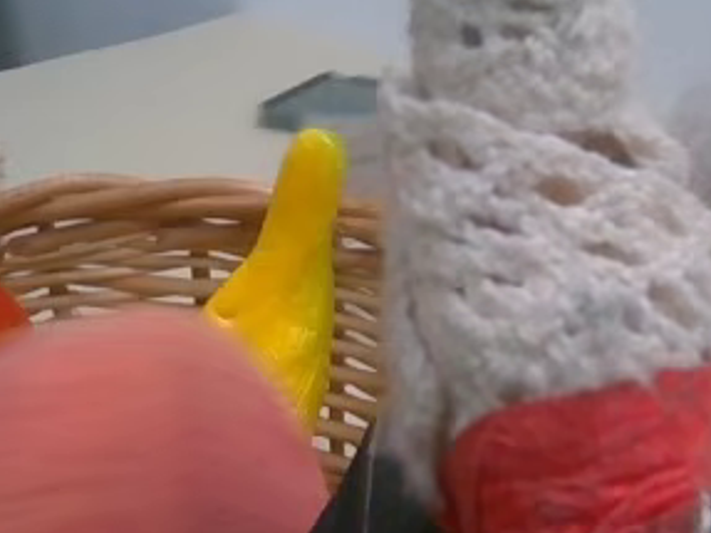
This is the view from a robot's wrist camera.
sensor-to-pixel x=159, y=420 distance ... 11.4 cm
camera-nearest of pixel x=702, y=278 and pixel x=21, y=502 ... pixel x=702, y=278
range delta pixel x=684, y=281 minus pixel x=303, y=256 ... -14.1 cm
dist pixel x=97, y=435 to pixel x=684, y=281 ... 7.3 cm
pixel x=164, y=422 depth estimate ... 11.3 cm
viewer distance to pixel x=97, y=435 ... 11.0 cm
